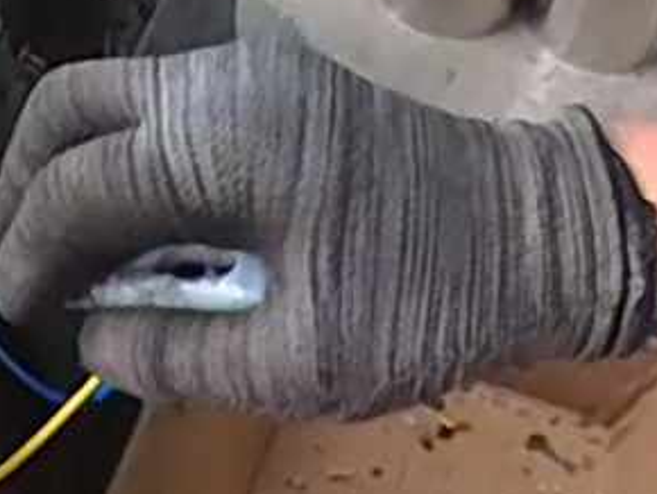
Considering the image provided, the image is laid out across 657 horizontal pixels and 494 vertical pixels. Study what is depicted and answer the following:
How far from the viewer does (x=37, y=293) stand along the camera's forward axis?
312mm

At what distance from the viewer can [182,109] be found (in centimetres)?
29.6

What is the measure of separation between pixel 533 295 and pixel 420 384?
0.033m

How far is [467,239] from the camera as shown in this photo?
30.2cm

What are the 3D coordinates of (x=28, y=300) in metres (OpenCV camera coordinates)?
(-0.072, 0.013, 0.312)

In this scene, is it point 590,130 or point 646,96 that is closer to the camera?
point 590,130

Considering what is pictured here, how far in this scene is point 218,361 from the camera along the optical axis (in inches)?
11.65

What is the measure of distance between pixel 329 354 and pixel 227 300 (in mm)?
28

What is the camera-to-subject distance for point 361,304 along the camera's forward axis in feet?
0.951

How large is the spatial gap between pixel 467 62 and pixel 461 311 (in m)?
0.792

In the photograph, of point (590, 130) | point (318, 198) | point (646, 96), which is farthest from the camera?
point (646, 96)

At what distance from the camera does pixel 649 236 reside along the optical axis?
30.9 cm

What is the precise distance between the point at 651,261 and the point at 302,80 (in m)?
0.091

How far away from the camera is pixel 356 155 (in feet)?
0.964

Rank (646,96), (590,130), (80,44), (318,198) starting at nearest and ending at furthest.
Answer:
(318,198), (590,130), (80,44), (646,96)

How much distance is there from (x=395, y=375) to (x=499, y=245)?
38 mm

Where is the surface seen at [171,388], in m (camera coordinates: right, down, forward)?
(-0.036, 0.033, 0.303)

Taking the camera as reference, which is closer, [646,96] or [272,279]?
[272,279]

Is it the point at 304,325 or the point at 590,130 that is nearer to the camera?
the point at 304,325

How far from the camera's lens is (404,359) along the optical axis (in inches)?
11.78

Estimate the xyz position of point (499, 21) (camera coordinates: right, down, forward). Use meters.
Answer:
(0.142, -0.188, 1.116)

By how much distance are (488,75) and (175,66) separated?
786mm

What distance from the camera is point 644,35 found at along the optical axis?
42.35 inches
